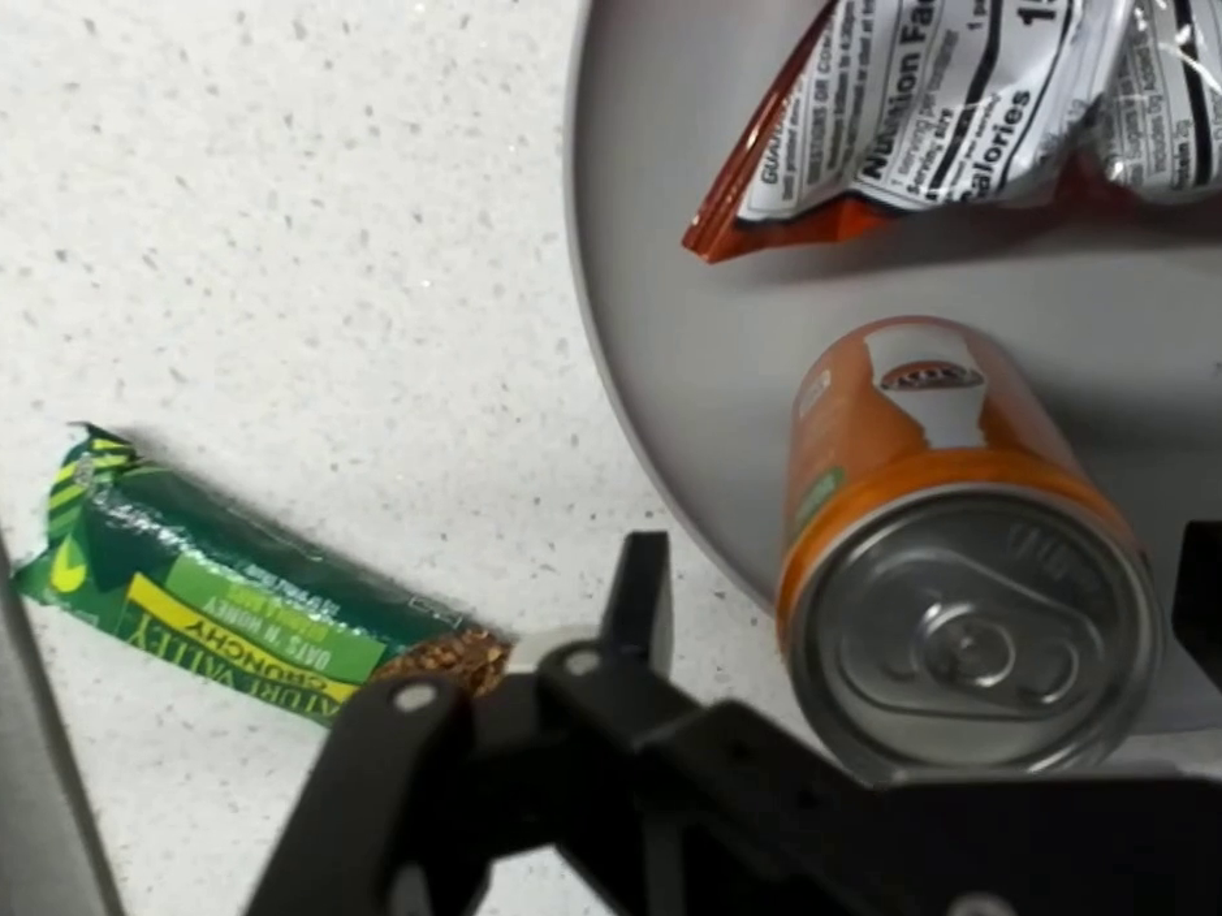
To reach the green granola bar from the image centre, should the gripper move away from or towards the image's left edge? towards
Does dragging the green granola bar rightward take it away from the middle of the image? no
